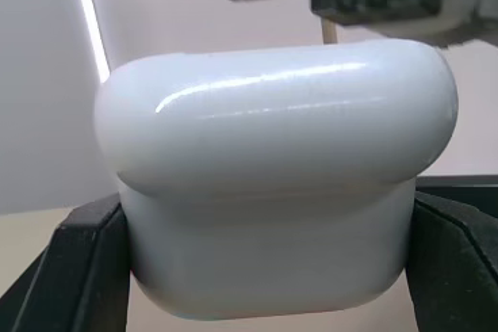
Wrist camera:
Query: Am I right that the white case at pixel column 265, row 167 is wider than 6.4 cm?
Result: No
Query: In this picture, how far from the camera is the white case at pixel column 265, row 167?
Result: About 7.4 cm
